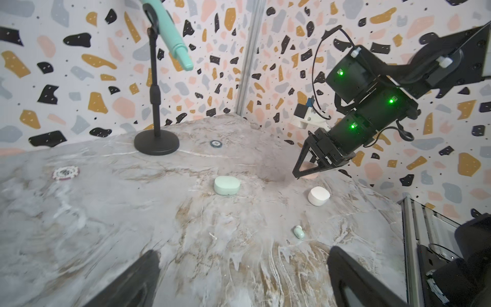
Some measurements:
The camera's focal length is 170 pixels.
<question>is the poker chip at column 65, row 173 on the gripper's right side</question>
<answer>No</answer>
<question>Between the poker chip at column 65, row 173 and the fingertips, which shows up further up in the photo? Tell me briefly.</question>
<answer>The poker chip at column 65, row 173 is further up in the photo.</answer>
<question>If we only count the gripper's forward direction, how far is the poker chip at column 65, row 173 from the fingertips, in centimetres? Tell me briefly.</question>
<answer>Roughly 23.9 cm ahead of the tips.</answer>
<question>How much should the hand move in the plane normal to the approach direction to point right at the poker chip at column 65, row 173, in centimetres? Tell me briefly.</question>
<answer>You'd move 34.8 cm to the left and 8.4 cm down.</answer>
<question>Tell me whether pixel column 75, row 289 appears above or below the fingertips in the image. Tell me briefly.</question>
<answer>In the image, pixel column 75, row 289 is below the fingertips.</answer>
